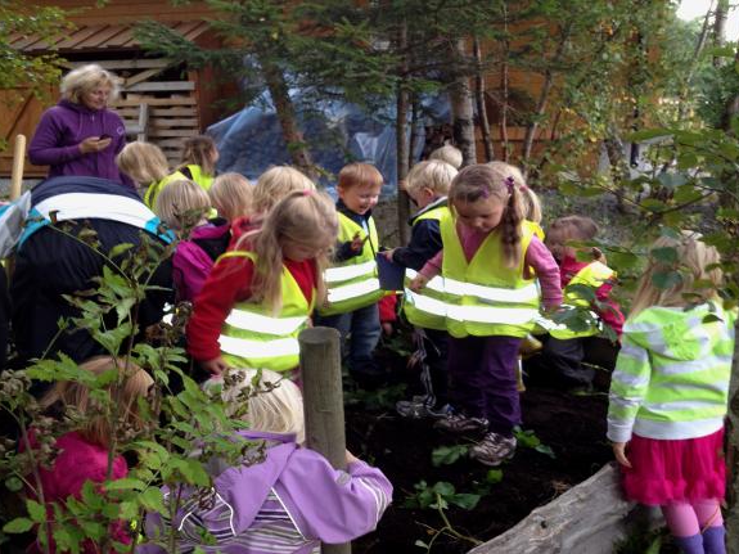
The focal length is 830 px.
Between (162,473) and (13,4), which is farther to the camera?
(13,4)

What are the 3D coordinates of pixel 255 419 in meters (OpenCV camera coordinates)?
(-0.32, 0.40, 2.34)

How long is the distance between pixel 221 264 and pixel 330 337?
137 centimetres

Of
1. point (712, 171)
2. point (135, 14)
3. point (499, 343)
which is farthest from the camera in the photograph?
point (135, 14)

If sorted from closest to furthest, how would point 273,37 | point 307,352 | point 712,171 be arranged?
1. point 712,171
2. point 307,352
3. point 273,37

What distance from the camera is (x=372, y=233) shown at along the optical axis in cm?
515

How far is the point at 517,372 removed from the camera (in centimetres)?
459

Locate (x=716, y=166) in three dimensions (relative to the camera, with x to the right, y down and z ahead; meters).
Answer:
(0.82, -0.26, 1.93)

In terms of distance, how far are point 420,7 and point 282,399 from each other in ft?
13.9

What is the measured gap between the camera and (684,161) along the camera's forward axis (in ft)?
6.50

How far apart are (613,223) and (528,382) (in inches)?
221

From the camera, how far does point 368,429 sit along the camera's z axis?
4.51 metres

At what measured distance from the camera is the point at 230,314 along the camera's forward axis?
3.60m

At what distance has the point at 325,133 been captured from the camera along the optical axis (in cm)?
736

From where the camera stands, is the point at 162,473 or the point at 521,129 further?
the point at 521,129

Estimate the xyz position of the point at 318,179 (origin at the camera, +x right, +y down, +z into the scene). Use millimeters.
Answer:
(-486, -925, 7832)

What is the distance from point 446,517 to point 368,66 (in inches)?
127

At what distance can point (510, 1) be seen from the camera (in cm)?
648

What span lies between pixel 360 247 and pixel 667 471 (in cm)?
214

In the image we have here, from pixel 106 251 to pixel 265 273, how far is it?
63 cm

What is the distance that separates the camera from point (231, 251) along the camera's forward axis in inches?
142

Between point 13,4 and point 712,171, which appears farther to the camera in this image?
point 13,4

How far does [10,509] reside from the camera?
272cm
